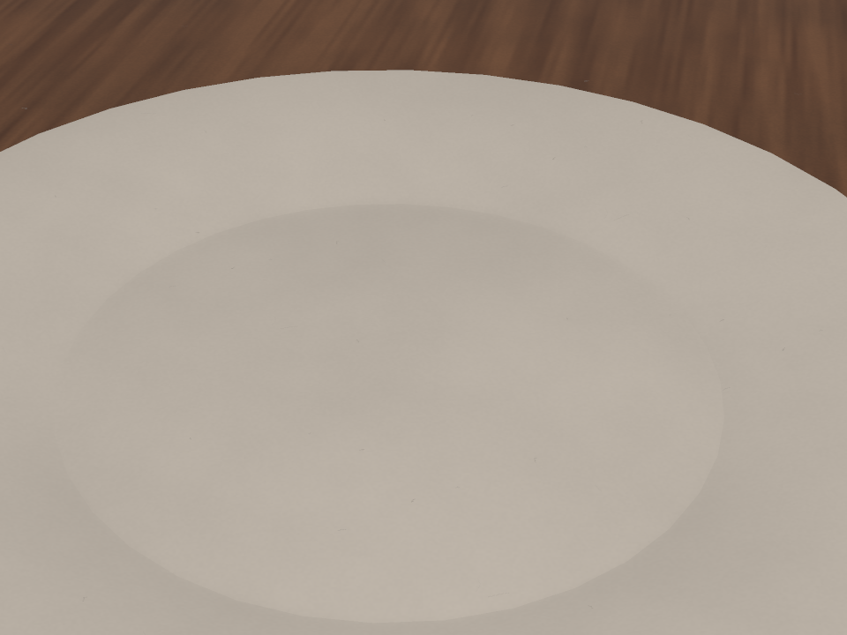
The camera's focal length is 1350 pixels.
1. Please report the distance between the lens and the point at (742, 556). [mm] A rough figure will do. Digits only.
224
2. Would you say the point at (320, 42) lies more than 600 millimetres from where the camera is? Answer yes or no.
no
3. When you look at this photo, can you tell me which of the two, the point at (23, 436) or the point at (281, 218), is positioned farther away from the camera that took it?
point at (281, 218)
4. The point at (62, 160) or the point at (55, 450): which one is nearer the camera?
point at (55, 450)
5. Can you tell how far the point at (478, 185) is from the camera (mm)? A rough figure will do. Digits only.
329
